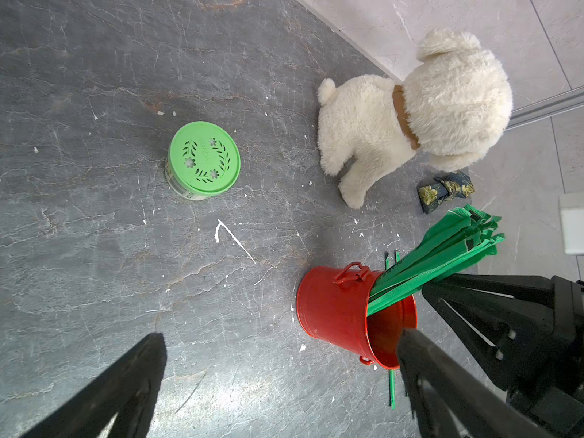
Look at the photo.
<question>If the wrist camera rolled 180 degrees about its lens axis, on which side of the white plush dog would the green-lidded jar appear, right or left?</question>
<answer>right</answer>
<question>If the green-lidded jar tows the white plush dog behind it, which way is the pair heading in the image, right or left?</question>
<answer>left</answer>
